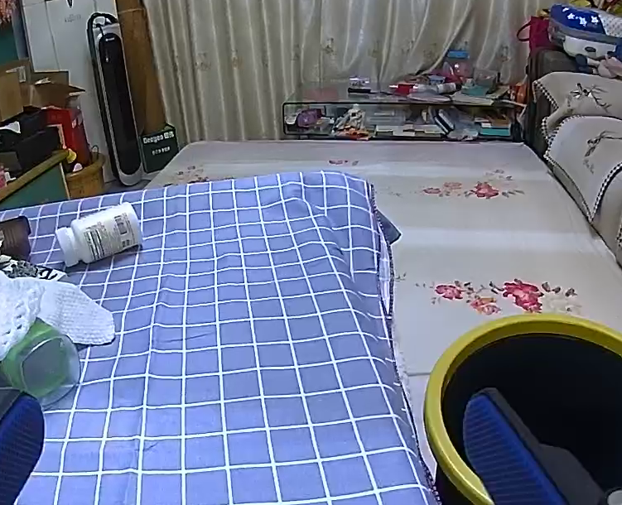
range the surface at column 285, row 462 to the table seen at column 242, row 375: 8.0 cm
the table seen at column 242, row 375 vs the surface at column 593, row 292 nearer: The table seen at column 242, row 375
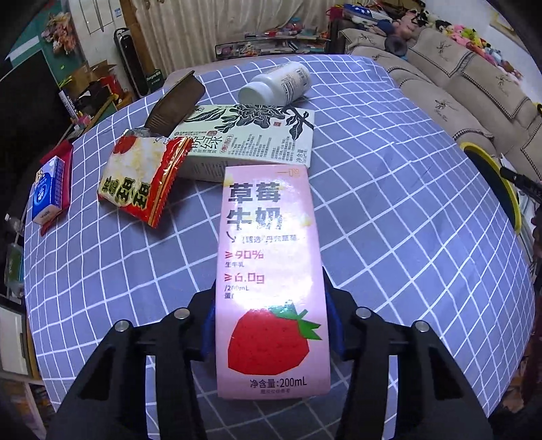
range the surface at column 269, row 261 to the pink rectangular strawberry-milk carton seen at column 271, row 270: 0.5 cm
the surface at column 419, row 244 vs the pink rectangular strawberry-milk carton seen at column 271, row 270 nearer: The pink rectangular strawberry-milk carton seen at column 271, row 270
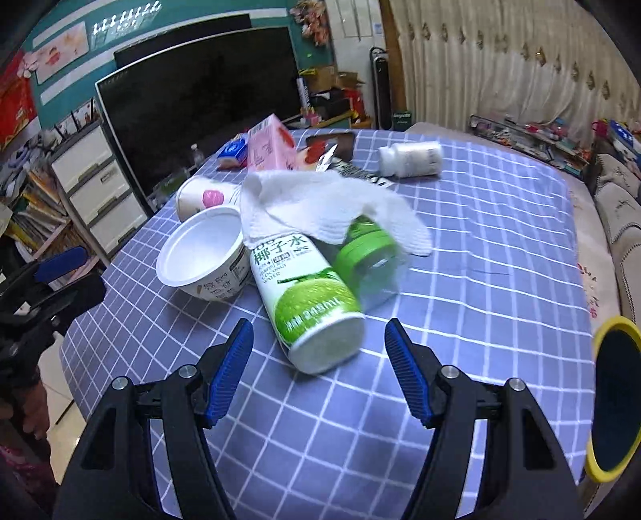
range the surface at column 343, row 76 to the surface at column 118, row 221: 203.0 cm
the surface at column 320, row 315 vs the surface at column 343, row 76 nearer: The surface at column 320, row 315
